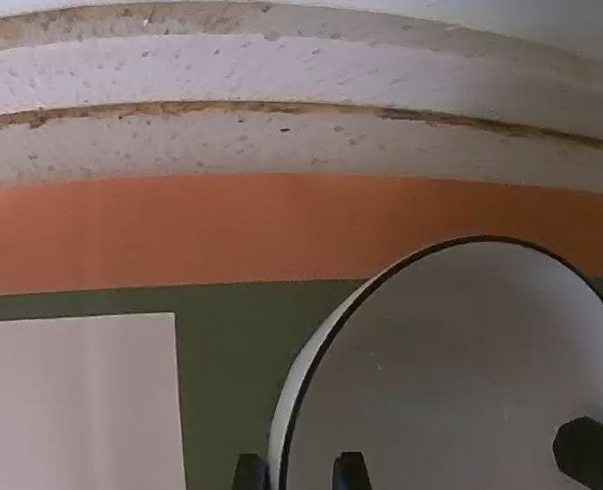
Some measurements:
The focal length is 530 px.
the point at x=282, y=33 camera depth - 16.9 cm.
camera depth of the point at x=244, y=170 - 19.9 cm.
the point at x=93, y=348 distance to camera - 17.3 cm.
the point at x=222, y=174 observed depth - 19.7 cm.
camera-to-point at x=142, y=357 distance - 17.5 cm.
